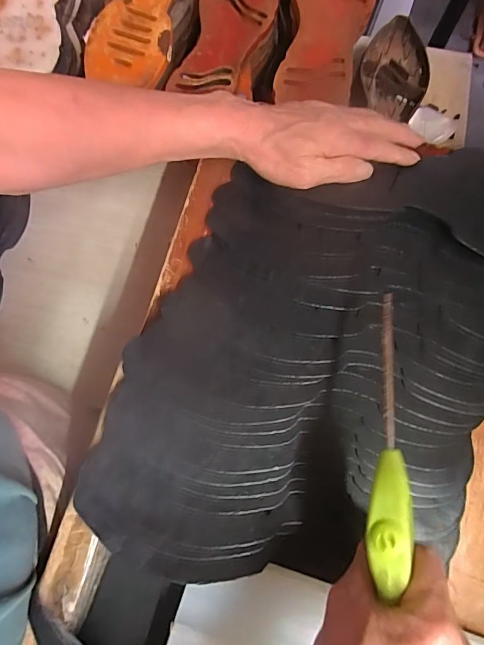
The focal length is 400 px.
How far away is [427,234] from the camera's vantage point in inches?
13.90

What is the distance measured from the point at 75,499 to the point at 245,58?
520 mm

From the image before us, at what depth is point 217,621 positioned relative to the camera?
11.87 inches

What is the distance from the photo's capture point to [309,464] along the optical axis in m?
0.332

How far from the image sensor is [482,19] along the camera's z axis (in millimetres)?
1491

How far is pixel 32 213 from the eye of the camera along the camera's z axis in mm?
605

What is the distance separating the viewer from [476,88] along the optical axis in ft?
4.892

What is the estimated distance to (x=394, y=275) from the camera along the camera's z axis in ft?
1.162

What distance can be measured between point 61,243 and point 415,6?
1.160 meters

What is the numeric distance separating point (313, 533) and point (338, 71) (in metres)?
0.494

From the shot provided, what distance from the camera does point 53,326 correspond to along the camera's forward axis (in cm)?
57.3

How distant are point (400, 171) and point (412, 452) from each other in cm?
24.7

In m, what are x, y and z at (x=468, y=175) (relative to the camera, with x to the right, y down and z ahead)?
(0.213, -0.139, 0.357)

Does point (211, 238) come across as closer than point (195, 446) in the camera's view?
No

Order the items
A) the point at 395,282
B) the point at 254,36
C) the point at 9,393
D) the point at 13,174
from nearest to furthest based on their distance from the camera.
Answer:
1. the point at 13,174
2. the point at 395,282
3. the point at 9,393
4. the point at 254,36

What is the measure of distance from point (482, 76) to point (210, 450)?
1.856 meters

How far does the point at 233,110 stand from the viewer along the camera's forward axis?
1.063 feet

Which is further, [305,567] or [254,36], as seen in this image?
[254,36]

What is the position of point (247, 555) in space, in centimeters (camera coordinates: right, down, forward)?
(0.5, 17.4, 30.9)

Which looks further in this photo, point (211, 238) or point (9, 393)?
point (9, 393)

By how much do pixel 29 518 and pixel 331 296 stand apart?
301 mm

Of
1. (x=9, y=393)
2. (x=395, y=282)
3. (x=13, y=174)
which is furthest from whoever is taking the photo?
(x=9, y=393)

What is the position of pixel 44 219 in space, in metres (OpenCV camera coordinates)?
(-0.291, -0.155, 0.604)
